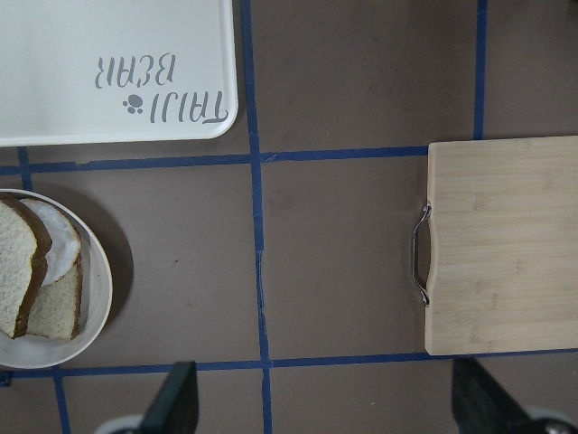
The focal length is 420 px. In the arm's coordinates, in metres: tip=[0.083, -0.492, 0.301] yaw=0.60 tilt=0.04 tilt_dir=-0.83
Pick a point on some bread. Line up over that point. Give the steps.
Bread: pixel (24, 239)
Spot straight below the gripper: (301, 233)
Error right in the picture ≈ -0.272 m
Error up in the picture ≈ 0.008 m
Picture right, in the arm's axes = (cos(yaw), sin(yaw)) = (cos(0.60), sin(0.60)) = (0.825, 0.565)
Picture up, in the arm's axes = (-sin(yaw), cos(yaw)) = (-0.565, 0.825)
Move = error right · picture right + error up · picture up = -0.272 · (0.825, 0.565) + 0.008 · (-0.565, 0.825) = (-0.229, -0.147) m
New position = tip + move = (0.083, -0.492) + (-0.229, -0.147) = (-0.146, -0.639) m
Length of the move = √((-0.229)² + (-0.147)²) = 0.272 m
Lined up to begin with (within 0.02 m)? 0.272 ≥ 0.02, so no
